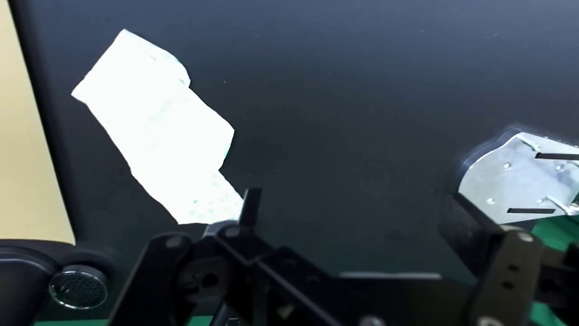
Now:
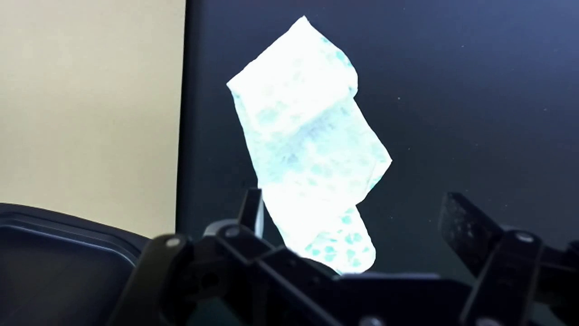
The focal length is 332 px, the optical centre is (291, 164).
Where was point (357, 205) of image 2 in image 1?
[219, 170]
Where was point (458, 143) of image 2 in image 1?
[278, 107]
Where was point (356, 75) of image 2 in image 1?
[185, 69]
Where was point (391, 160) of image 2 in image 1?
[233, 130]
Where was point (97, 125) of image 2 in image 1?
out of view
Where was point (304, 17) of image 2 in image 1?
[125, 29]
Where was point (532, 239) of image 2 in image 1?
on the gripper
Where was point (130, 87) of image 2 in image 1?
out of view
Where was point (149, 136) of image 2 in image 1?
[19, 149]
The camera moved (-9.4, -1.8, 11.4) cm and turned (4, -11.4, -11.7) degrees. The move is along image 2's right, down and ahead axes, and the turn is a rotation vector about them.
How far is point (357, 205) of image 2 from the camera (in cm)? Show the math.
In image 1: (219, 170)
Lens distortion: small
With the camera's turn undone = (219, 170) rotated by (-4, 11.4, 11.7) degrees = (284, 185)
Parallax in x = 284 − 357 = -73 px
Pixels from centre = 284 − 291 = -7 px
Depth = (focal length × move right − pixels from centre × move ahead) ÷ parallax = (332 × (-9.4) − (-7) × 11.4) ÷ (-73) = (-3120.8 − (-79.8)) ÷ (-73) = -3041 ÷ (-73) = 41.7 cm
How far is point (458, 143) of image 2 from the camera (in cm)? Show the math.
In image 1: (278, 107)
Lens distortion: small
With the camera's turn undone = (278, 107) rotated by (-4, 11.4, 11.7) degrees = (354, 135)
Parallax in x = 354 − 458 = -104 px
Pixels from centre = 354 − 291 = 63 px
Depth = (focal length × move right − pixels from centre × move ahead) ÷ parallax = (332 × (-9.4) − 63 × 11.4) ÷ (-104) = (-3120.8 − 718.2) ÷ (-104) = -3839 ÷ (-104) = 36.9 cm
